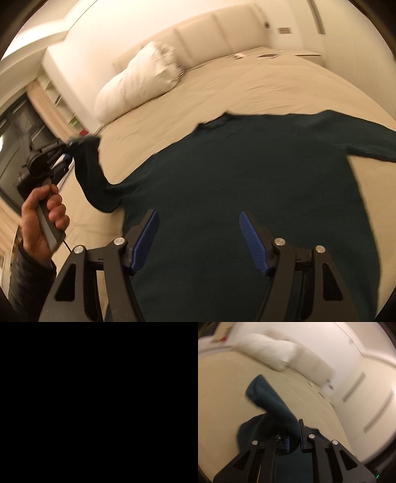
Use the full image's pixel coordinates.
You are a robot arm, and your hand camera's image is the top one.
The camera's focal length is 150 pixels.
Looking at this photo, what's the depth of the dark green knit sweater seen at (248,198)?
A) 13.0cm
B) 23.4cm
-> B) 23.4cm
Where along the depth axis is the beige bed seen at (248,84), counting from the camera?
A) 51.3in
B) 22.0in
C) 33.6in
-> B) 22.0in
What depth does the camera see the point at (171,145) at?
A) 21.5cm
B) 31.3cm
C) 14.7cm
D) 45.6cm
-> D) 45.6cm
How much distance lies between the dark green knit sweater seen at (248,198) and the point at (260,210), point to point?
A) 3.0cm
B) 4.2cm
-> A) 3.0cm
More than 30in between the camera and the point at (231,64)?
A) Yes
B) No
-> A) Yes
